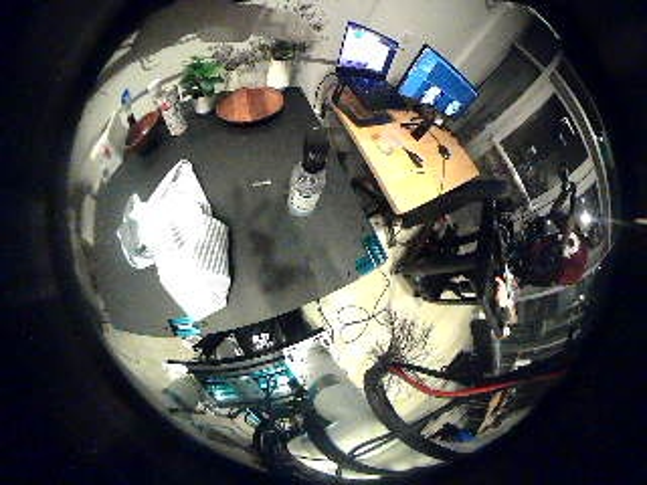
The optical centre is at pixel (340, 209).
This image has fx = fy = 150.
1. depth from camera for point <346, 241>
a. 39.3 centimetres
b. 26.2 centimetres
a
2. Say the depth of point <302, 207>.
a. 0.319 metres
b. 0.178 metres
a
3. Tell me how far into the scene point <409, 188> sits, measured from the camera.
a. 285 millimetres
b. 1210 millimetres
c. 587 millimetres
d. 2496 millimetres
c
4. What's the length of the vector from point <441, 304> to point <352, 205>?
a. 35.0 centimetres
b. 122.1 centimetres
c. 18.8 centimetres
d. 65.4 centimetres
b
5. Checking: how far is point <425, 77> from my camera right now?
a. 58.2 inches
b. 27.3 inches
b
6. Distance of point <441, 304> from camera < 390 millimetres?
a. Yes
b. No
b
